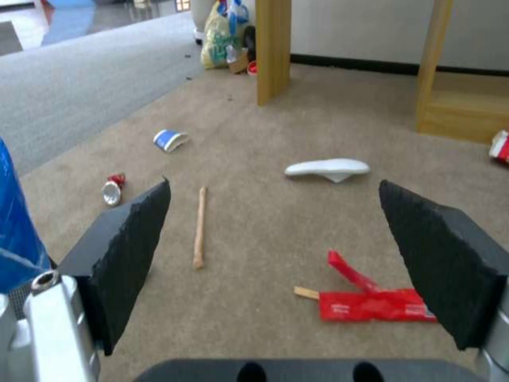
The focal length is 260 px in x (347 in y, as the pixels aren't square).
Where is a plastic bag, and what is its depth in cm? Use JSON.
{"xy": [220, 25], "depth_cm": 166.0}
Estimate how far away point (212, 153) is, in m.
0.960
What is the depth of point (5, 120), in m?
1.303
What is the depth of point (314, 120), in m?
1.112
